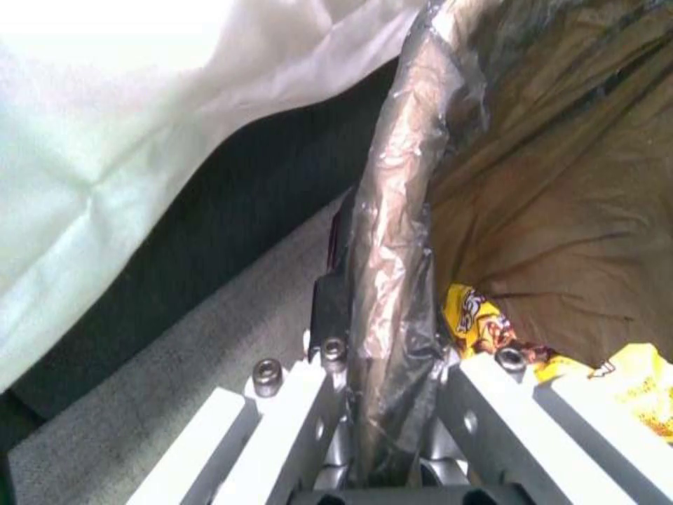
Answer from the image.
Query: Please compare point (334, 287) and point (151, 31) and say which is nearer to the camera.
Result: Point (151, 31).
Query: distance camera point (143, 23)
Result: 8.9 cm.
Query: Please compute the straight-line distance between point (334, 287) and point (151, 31).
Result: 7.9 cm.
